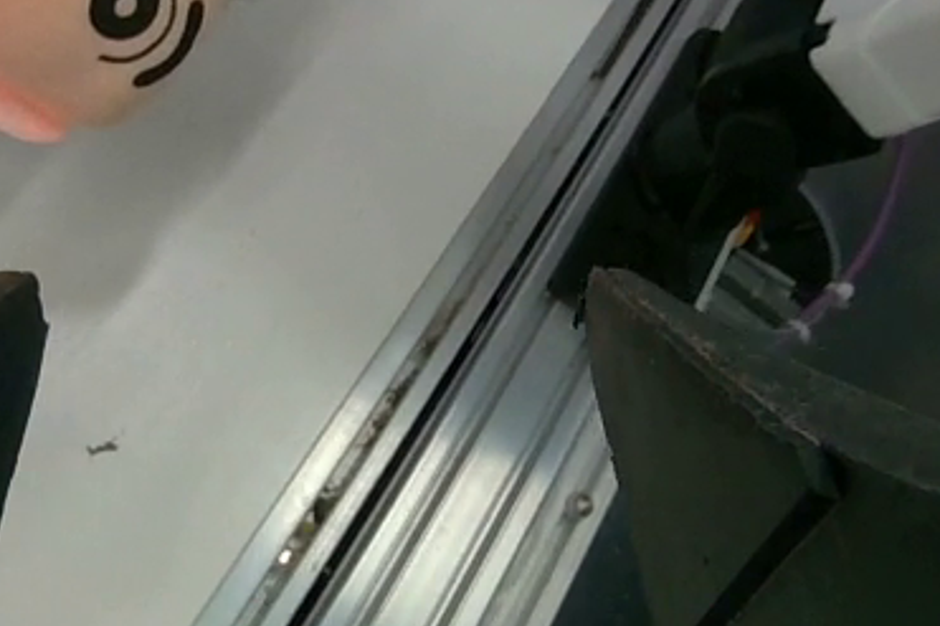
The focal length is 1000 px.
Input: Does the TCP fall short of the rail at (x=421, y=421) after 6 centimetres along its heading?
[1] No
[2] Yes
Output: 2
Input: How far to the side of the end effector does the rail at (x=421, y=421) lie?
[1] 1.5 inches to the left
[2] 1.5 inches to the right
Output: 2
